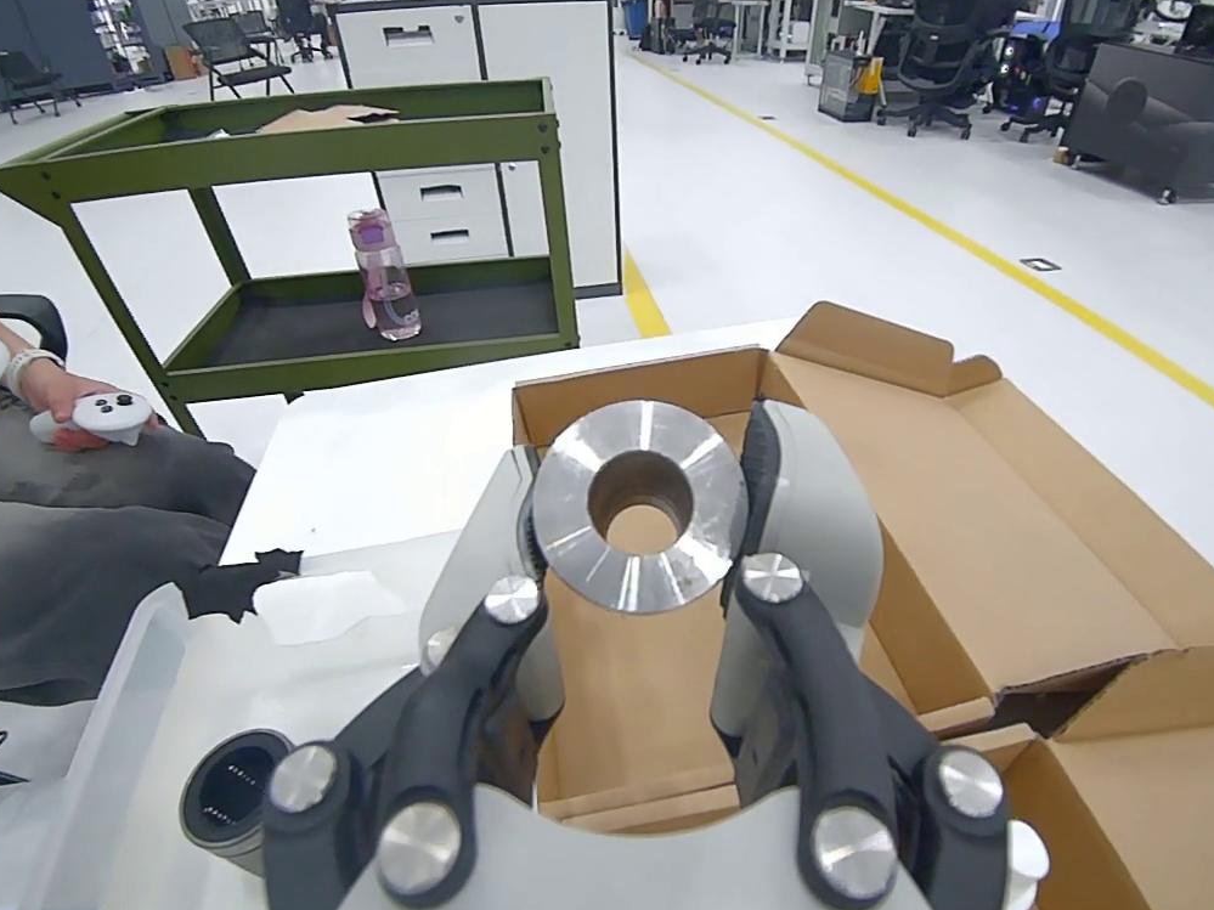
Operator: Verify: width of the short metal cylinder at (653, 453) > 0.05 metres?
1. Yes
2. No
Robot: 2
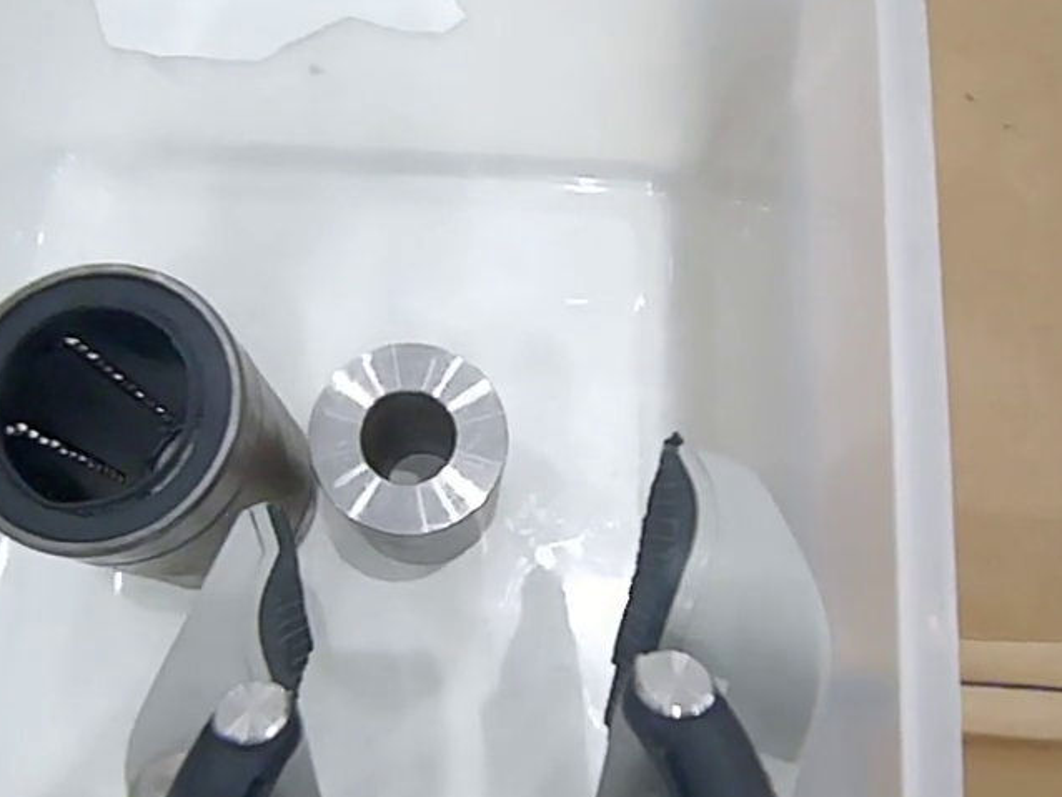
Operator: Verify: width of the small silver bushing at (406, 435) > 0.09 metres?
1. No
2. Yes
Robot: 1
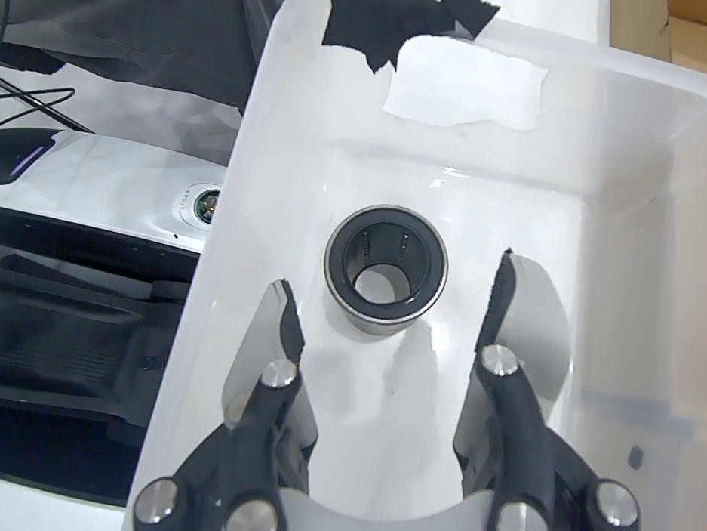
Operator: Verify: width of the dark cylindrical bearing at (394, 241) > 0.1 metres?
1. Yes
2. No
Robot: 2
